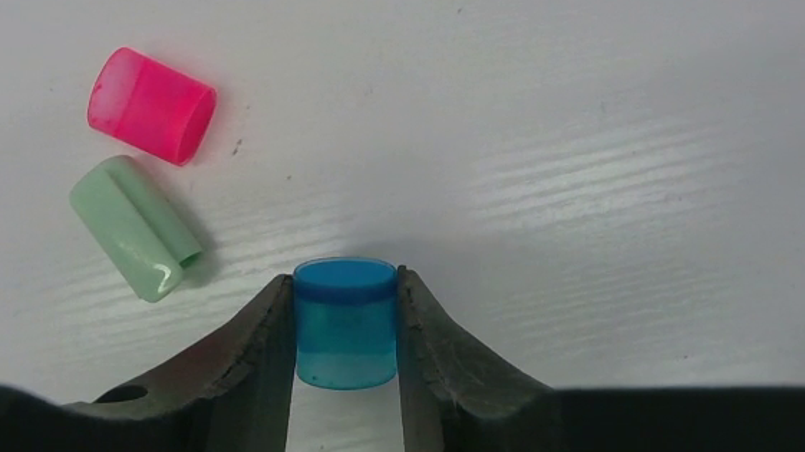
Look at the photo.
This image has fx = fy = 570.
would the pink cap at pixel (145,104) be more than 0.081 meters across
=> no
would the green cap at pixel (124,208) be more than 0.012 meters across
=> yes
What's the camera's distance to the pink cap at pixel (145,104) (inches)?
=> 6.4 inches
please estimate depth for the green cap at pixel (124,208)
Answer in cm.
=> 16.2 centimeters
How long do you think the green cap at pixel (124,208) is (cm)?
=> 4.1 centimeters
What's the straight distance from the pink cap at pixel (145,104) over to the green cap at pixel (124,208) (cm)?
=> 3.1 centimeters
